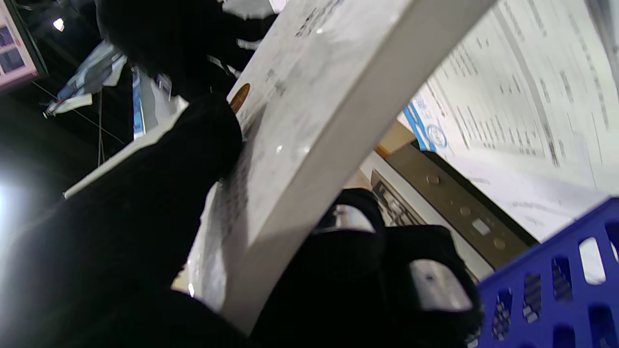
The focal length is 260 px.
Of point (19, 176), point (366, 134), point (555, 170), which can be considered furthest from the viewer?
point (19, 176)

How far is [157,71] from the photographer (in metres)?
0.21

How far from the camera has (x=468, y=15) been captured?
5.4 centimetres

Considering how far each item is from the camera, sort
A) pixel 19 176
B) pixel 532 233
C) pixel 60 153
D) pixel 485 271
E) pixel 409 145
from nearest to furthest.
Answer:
pixel 532 233
pixel 485 271
pixel 409 145
pixel 19 176
pixel 60 153

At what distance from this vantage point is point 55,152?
10.810 ft

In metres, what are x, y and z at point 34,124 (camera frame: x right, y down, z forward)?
(-3.263, -0.713, 3.194)

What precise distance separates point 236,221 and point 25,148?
4306 millimetres

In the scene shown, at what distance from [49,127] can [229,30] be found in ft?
14.77

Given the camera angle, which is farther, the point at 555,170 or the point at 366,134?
the point at 555,170

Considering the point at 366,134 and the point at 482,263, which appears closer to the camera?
the point at 366,134

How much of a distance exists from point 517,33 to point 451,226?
40.1 centimetres

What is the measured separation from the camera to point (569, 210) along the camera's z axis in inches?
10.53

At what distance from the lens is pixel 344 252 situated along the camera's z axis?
0.07 metres

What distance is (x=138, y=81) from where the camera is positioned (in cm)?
265.5

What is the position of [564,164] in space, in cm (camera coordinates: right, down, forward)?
(24.4, -1.7, 23.9)

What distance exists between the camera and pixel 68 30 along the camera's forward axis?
14.351ft

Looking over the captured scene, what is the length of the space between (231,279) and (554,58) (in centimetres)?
26.9

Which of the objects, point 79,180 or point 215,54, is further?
point 79,180

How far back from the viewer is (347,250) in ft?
0.24

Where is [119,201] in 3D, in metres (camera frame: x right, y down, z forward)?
(-0.042, 0.004, 0.062)

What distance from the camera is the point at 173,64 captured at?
0.21 m

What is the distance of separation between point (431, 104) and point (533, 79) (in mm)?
149

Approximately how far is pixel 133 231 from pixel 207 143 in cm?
3.5
